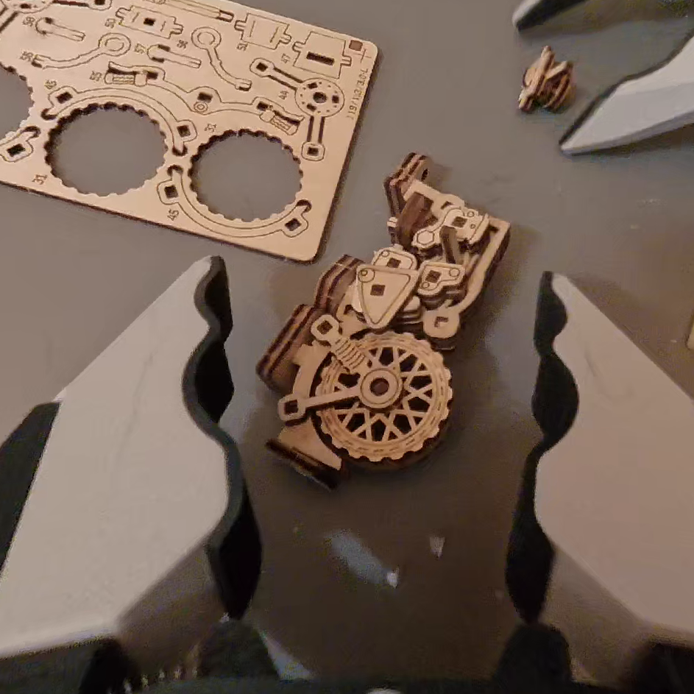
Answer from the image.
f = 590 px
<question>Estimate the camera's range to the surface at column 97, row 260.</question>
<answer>6.8 inches.</answer>
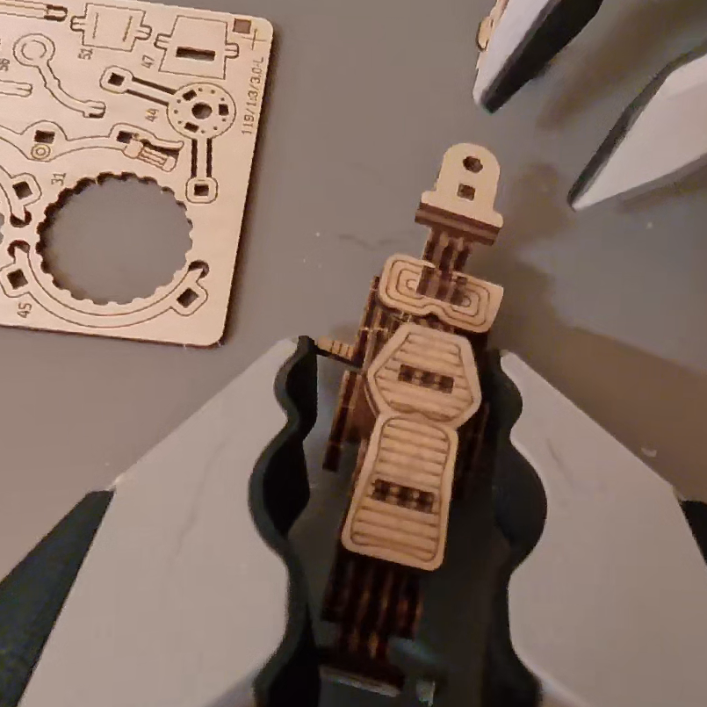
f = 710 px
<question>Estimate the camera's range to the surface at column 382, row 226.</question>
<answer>6.9 inches.</answer>
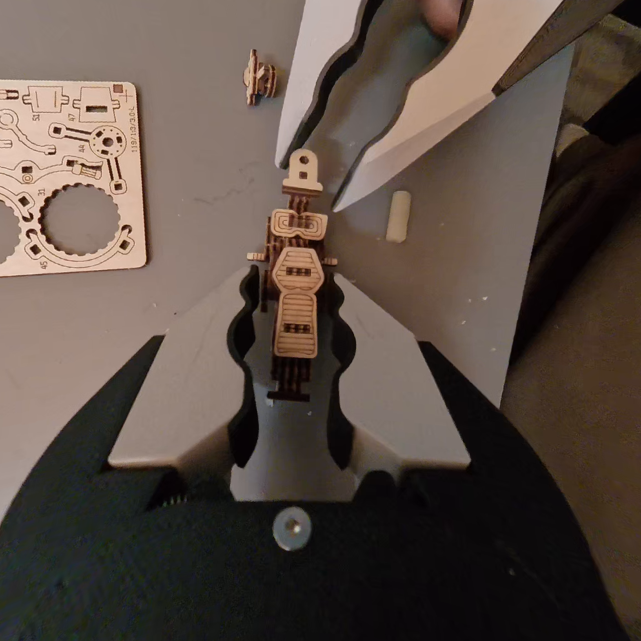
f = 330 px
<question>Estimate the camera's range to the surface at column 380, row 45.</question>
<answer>7.0 inches.</answer>
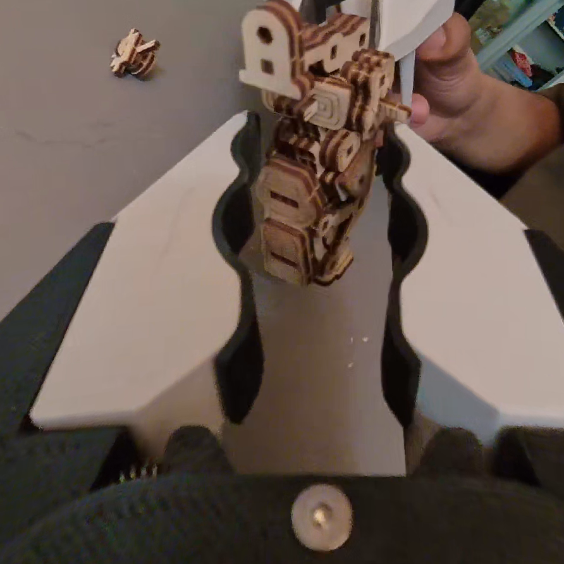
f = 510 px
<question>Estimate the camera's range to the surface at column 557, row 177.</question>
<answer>11.8 inches.</answer>
